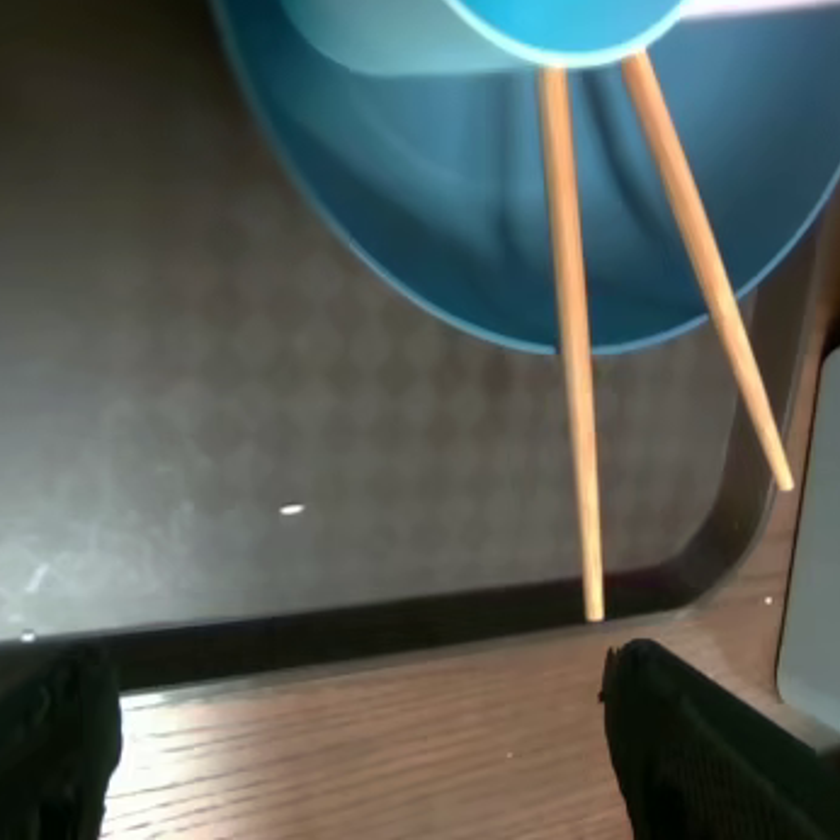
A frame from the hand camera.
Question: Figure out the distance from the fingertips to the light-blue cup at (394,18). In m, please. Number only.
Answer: 0.121

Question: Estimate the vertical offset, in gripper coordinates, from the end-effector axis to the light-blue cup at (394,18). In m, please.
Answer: up 0.072

